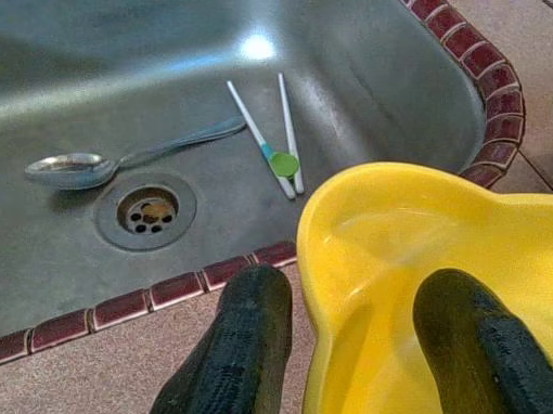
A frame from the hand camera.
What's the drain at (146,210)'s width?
3.2 in
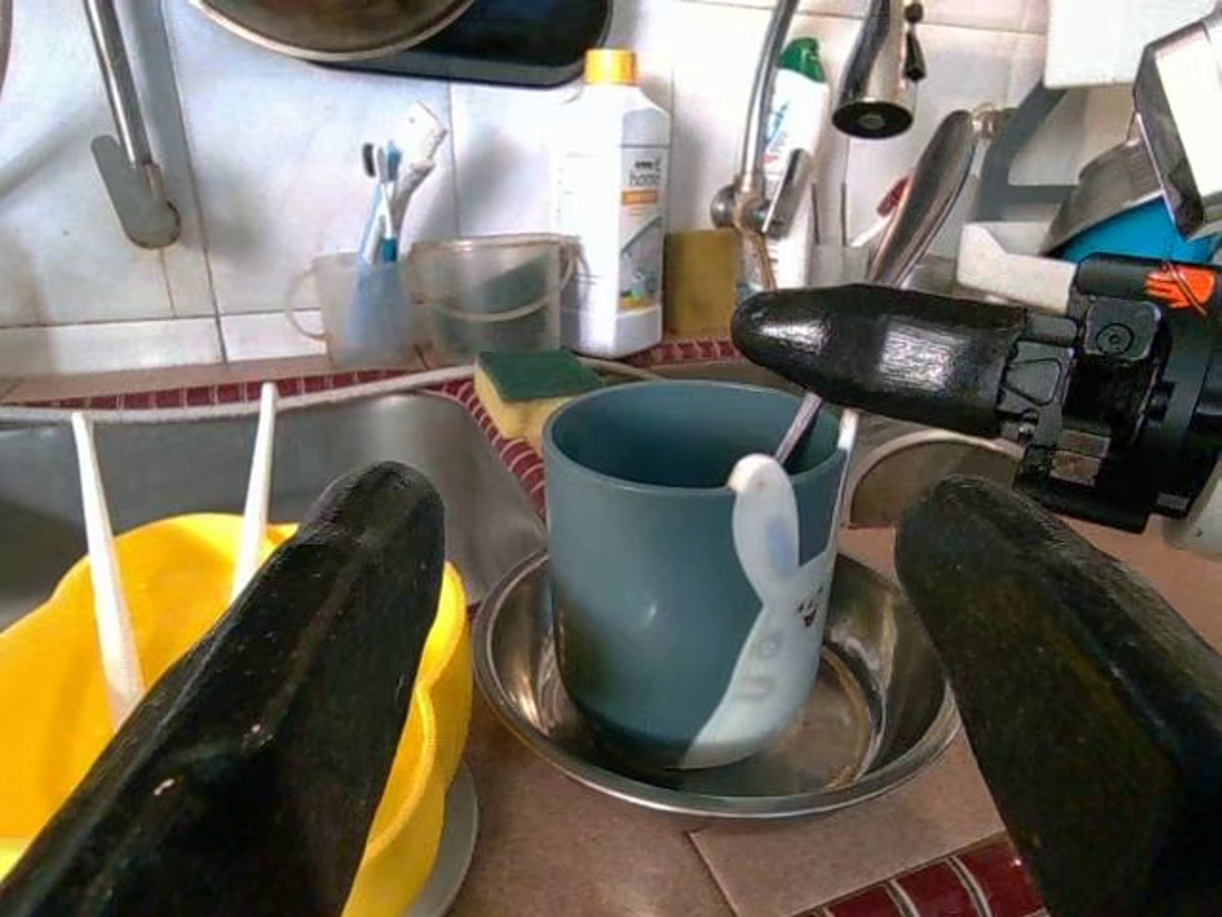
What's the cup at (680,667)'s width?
3.0 in
